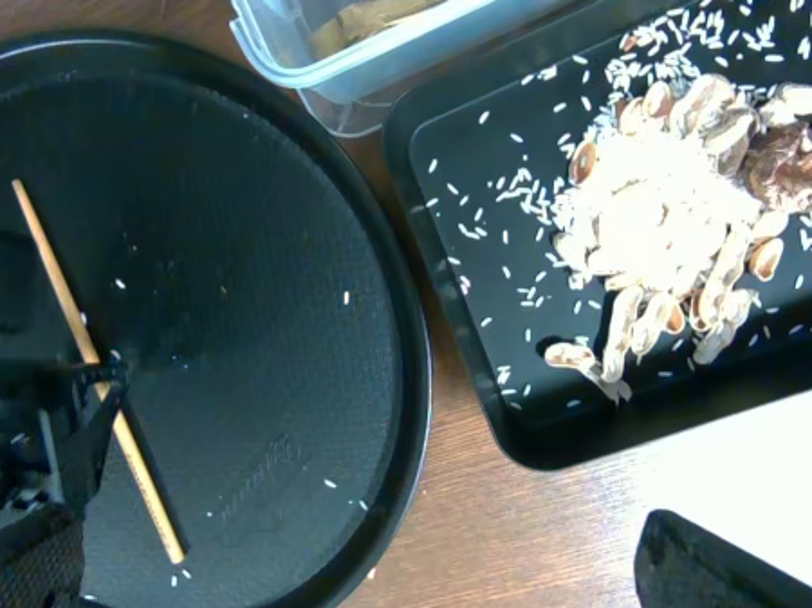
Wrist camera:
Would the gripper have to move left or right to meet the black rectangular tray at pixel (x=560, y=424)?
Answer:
Right
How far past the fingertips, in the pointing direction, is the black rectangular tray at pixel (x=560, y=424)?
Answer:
About 18.4 cm
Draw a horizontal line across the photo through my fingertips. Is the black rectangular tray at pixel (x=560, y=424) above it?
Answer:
Yes
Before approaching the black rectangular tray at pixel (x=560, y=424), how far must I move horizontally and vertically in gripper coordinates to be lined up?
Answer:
Right: 10.5 cm and down: 10.3 cm
